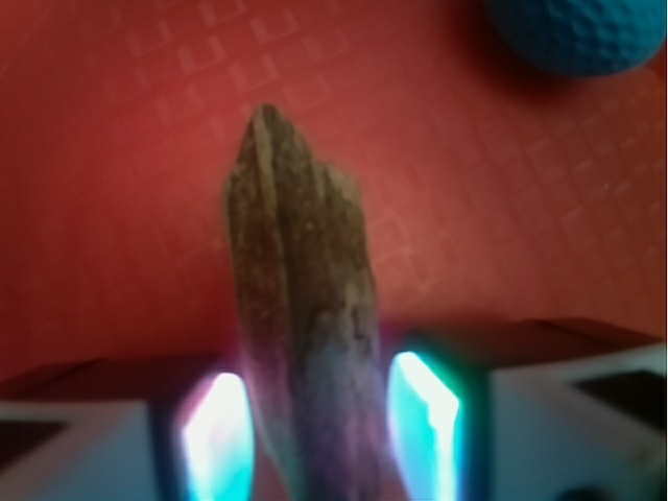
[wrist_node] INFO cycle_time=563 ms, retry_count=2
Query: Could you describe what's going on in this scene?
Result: A rough, brown piece that looks like splintered wood sits between two gripper fingers, with its jagged end pointing up the picture. Behind it is a red surface with a raised pattern, and part of a blue dimpled ball shows in a corner. Bright bluish-white light glows at the inner edges of the fingers.
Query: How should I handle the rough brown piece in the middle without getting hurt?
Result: Hold it gently by its flat sides and keep your skin away from the jagged end, in case it splinters.
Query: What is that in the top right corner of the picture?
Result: A blue dimpled ball
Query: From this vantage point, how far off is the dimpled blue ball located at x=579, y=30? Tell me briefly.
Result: Looks like 5.2 centimeters.
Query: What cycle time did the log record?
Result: 563 ms
